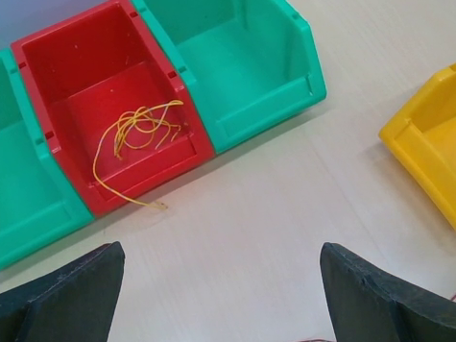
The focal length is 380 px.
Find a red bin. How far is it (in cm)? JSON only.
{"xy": [95, 66], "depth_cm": 40.0}
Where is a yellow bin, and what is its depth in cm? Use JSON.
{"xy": [451, 180], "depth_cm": 29.4}
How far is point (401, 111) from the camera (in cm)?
31.3
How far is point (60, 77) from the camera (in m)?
0.39
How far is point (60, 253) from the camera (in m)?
0.35
